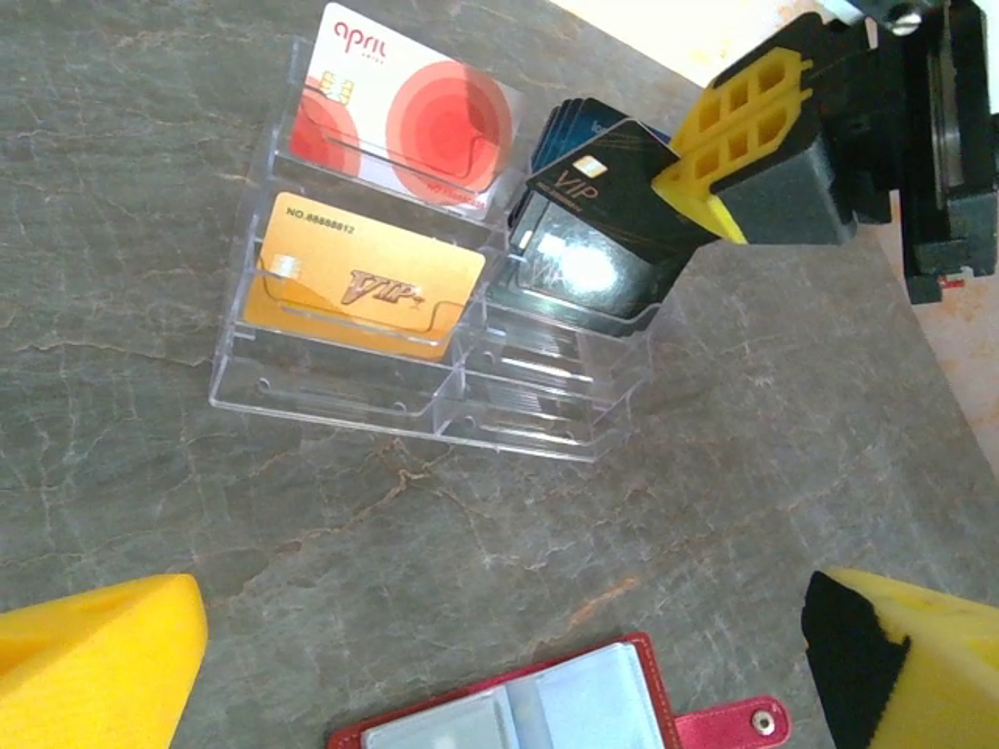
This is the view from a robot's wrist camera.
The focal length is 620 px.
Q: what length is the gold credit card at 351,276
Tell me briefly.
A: Around 0.086 m long.
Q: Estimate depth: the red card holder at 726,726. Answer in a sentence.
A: It's about 0.297 m away.
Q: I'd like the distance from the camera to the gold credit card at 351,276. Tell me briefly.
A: About 0.239 m from the camera.
